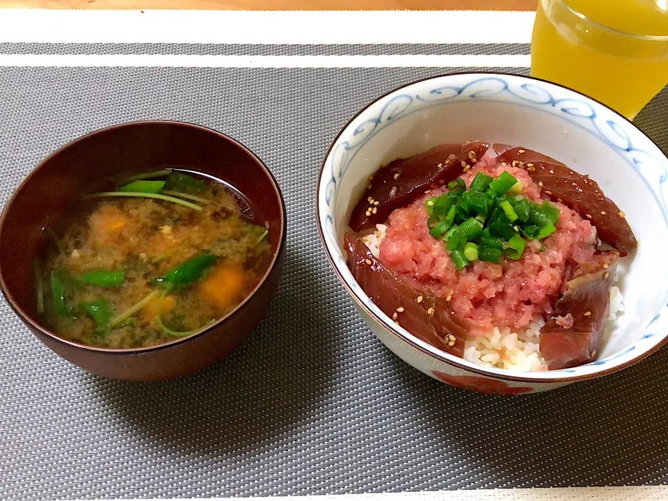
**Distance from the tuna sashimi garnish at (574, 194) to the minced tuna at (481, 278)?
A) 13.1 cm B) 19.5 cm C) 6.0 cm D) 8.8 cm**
C

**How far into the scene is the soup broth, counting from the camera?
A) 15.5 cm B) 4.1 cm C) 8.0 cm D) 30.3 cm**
D

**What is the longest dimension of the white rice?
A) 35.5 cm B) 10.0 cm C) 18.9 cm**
B

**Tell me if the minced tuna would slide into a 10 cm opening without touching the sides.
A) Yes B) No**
A

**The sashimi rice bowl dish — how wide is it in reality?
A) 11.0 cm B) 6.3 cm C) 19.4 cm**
A

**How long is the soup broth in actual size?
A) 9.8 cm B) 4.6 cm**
A

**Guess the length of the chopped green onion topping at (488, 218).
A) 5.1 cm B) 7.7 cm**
A

